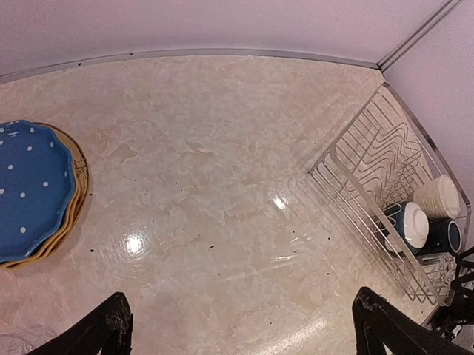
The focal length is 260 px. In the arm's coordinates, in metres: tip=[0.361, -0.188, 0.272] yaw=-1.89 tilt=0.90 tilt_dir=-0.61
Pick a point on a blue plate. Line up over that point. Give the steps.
Blue plate: at (37, 177)
Spot straight below the gripper: (174, 288)
Error right in the image ≈ -0.188 m
Error up in the image ≈ 0.113 m
Image right, in the arm's axes = (cos(yaw), sin(yaw)) = (cos(-1.89), sin(-1.89)) = (-0.314, -0.949)
Image up, in the arm's axes = (-sin(yaw), cos(yaw)) = (0.949, -0.314)
Move = error right × image right + error up × image up = -0.188 × (-0.314, -0.949) + 0.113 × (0.949, -0.314) = (0.166, 0.143) m
Goal = tip + move = (0.361, -0.188) + (0.166, 0.143) = (0.527, -0.045) m
Length of the move = √(0.166² + 0.143²) = 0.219 m
Lined up already (within 0.02 m)? 0.219 ≥ 0.02, so no
